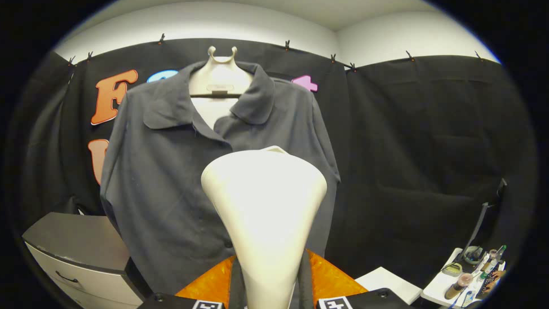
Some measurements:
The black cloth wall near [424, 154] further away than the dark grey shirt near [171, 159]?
Yep.
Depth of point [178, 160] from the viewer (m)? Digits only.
0.272
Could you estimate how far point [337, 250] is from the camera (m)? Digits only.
1.197
